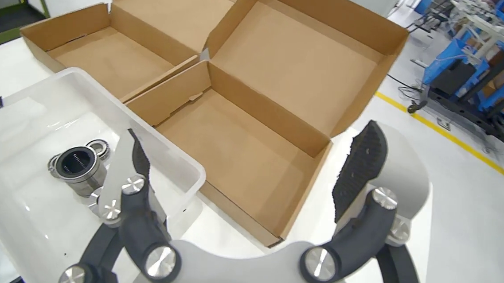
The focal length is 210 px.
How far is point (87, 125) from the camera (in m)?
0.38
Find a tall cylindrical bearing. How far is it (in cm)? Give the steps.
Pixel: (76, 161)
Opposite edges: (66, 150), (96, 189)
Apparent size = √((96 − 66)² + (189 − 150)²) = 49 px
True size ≈ 6.7 cm
Distance from the camera = focal length × true size / apparent size = 210 × 6.7 / 49 = 28.7 cm
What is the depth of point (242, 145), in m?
0.42
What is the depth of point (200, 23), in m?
0.53
